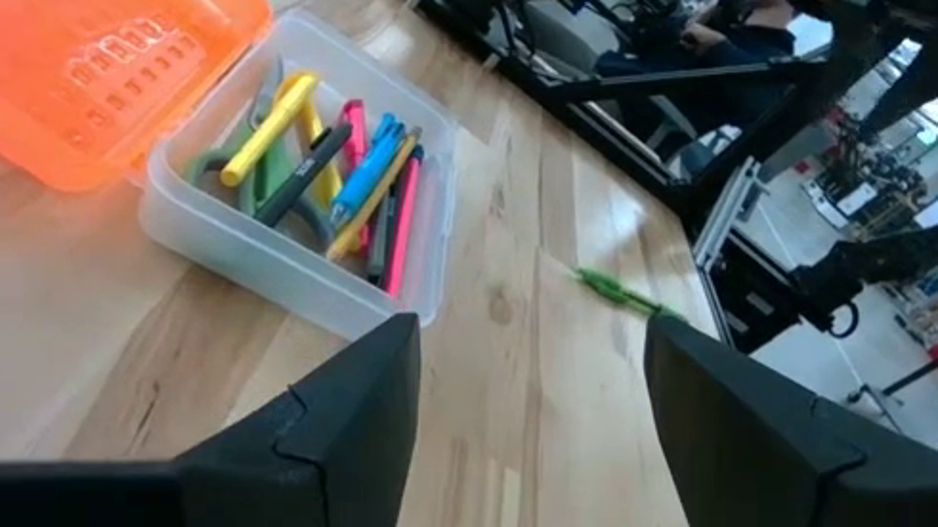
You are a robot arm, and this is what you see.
Would going 120 mm forward take the gripper's fingertips beyond the lid at (67, 18)? (yes/no)
=> No.
Keeping the lid at (67, 18) fixed, does the gripper need to slide rightward to come in line with it? (yes/no)
=> No.
Compared to the blue pen at (386, 142), which way vertically is the lid at (67, 18) in the image, down or up?
=> Up.
Imagine someone sliding the blue pen at (386, 142) over to the lid at (67, 18). Right or left, in the image?
=> Left.
